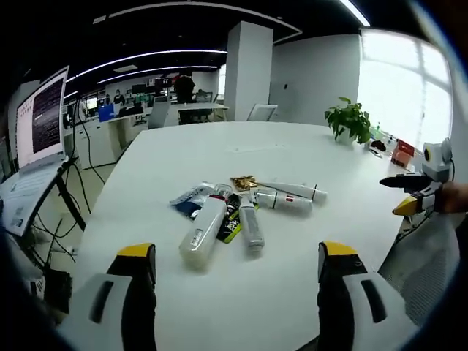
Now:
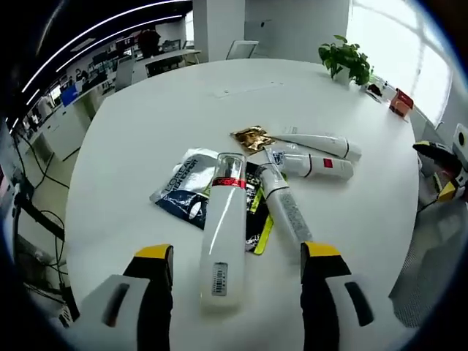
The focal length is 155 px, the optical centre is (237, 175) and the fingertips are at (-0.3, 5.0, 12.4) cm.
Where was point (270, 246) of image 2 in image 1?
[235, 239]
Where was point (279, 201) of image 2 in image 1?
[245, 212]
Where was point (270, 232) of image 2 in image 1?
[238, 232]
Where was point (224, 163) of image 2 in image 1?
[219, 190]
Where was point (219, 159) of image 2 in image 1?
[216, 188]
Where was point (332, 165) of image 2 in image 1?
[292, 200]
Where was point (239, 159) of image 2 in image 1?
[228, 189]
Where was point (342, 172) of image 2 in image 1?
[301, 206]
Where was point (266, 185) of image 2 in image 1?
[240, 206]
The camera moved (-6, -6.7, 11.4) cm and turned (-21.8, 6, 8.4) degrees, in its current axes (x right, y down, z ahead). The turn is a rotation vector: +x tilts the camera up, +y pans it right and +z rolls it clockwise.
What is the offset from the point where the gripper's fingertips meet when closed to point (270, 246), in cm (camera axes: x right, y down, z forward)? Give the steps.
In image 1: (235, 239)
Lens distortion: small
Without the rotation = (235, 239) rotated by (21.8, -6, -8.4) degrees = (224, 178)
Disparity in y = 178 − 246 = -68 px
Pixels from centre = 178 − 175 = 3 px
Depth = (focal length × move down − pixels from centre × move ahead) / disparity = (155 × (-6.7) − 3 × 11.4) / (-68) = (-1038.5 − 34.2) / (-68) = -1072.7 / (-68) = 15.8 cm
Right of the camera ≈ 3.6 cm
Down from the camera ≈ 8.0 cm
From the fingertips = (right, down, depth) − fingertips = (3.6, 8.0, 15.8) − (-0.3, 5.0, 12.4) = (3.9, 3.0, 3.4) cm
Between the fingers? no
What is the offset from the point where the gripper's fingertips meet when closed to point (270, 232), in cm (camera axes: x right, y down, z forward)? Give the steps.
In image 1: (238, 232)
Lens distortion: small
Without the rotation = (238, 232) rotated by (21.8, -6, -8.4) degrees = (226, 171)
Disparity in y = 171 − 232 = -61 px
Pixels from centre = 171 − 175 = -4 px
Depth = (focal length × move down − pixels from centre × move ahead) / disparity = (155 × (-6.7) − (-4) × 11.4) / (-61) = (-1038.5 − (-45.6)) / (-61) = -992.9 / (-61) = 16.3 cm
Right of the camera ≈ 3.7 cm
Down from the camera ≈ 6.4 cm
From the fingertips = (right, down, depth) − fingertips = (3.7, 6.4, 16.3) − (-0.3, 5.0, 12.4) = (4.0, 1.4, 3.9) cm
Between the fingers? no
